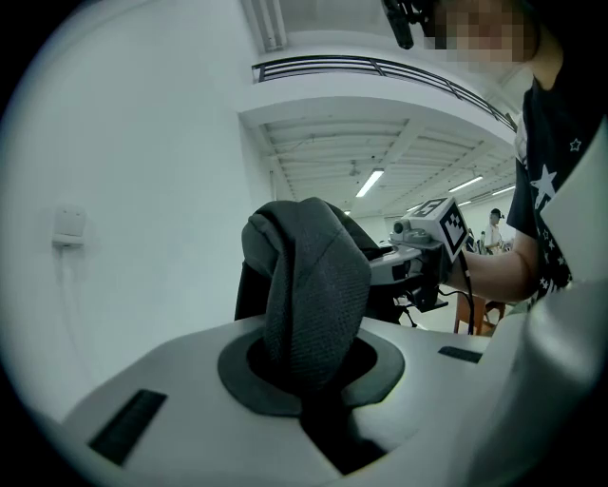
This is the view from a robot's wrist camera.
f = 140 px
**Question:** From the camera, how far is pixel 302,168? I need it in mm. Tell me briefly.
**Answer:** Measured from the camera, pixel 302,168 is 2500 millimeters away.

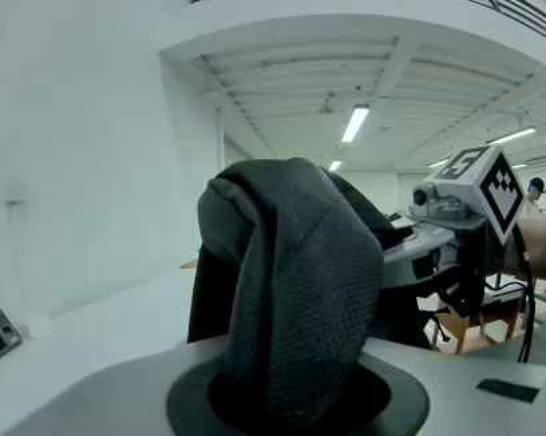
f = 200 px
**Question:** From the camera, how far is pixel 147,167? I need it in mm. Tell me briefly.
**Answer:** Measured from the camera, pixel 147,167 is 1234 millimeters away.

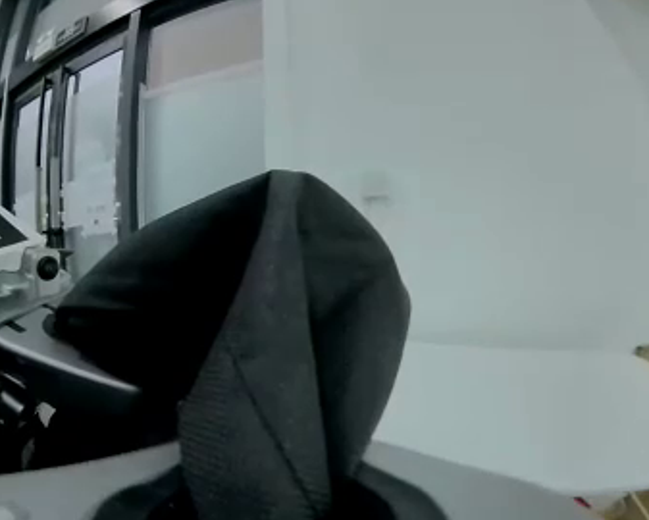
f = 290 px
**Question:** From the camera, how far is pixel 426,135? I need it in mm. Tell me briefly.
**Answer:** Measured from the camera, pixel 426,135 is 913 millimeters away.

